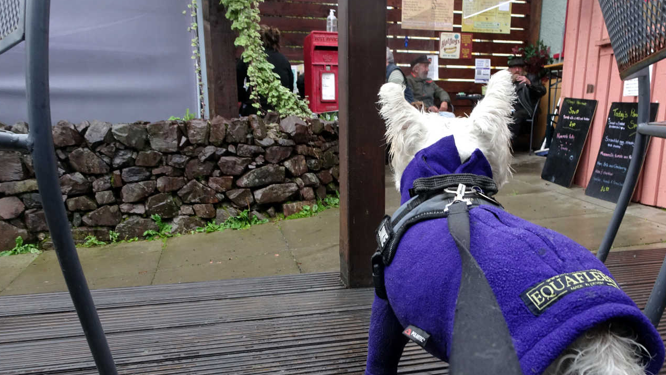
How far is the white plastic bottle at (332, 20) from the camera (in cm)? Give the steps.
Opposite edges: (331, 8), (331, 32)
Physical size ~ 37.1 cm
Size in pixels = 32 - 8 = 24 px
Focal length ~ 500 px
Depth = focal length * physical size / size in pixels = 500 * 37.1 / 24 = 772.9 cm
